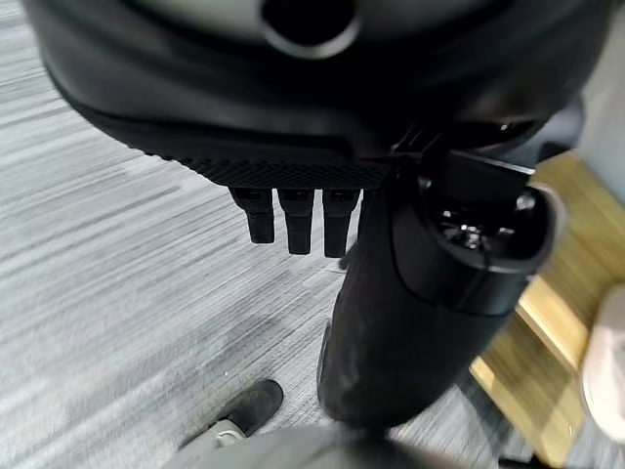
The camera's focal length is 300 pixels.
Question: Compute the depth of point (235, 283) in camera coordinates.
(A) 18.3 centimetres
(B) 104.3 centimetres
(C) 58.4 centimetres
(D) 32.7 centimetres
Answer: (C)

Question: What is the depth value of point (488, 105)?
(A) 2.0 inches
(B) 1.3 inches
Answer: (A)

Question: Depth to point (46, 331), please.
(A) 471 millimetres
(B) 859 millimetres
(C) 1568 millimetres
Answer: (A)

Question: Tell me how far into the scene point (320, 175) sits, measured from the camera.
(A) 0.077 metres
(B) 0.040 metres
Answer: (A)

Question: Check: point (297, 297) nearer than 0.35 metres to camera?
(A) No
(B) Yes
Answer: (A)

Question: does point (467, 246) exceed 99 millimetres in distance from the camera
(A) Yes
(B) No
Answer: (B)

